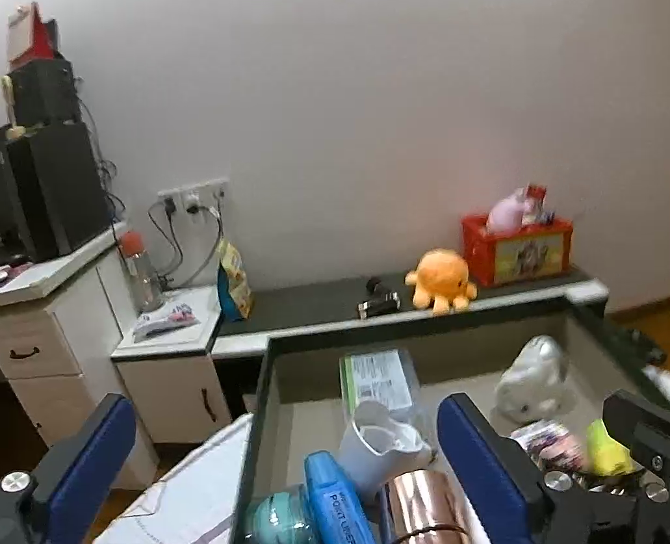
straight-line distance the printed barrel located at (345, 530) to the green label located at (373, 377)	13.5cm
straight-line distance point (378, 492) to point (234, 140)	112.6cm
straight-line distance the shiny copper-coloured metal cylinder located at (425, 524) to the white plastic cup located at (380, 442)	6.5cm
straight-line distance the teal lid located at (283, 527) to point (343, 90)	115.6cm
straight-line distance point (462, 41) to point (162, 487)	132.1cm
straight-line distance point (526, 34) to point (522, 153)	41.9cm
